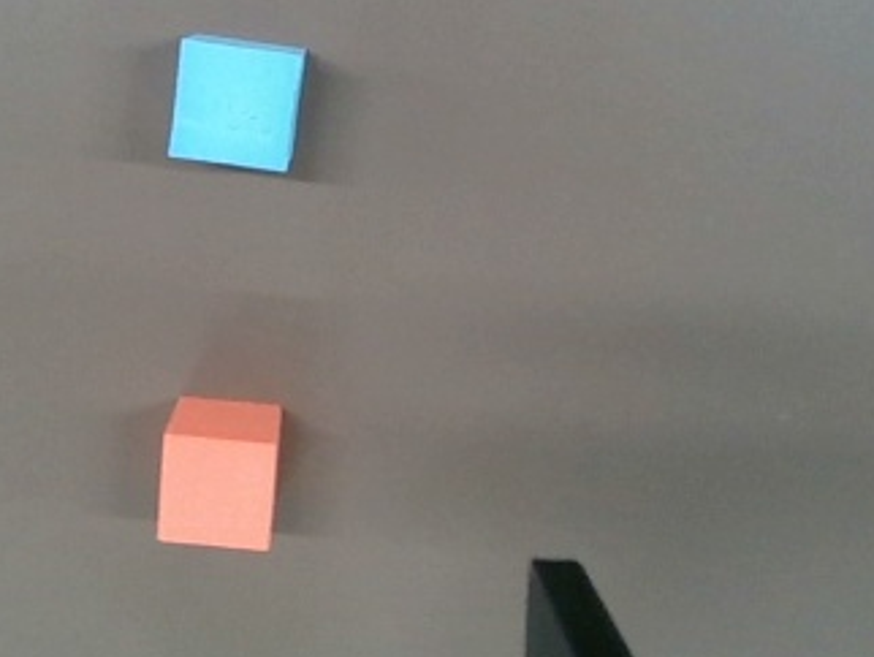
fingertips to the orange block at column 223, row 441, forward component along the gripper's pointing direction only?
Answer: 38.7 cm
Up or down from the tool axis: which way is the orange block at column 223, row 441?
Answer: Down
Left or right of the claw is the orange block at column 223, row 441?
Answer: Left
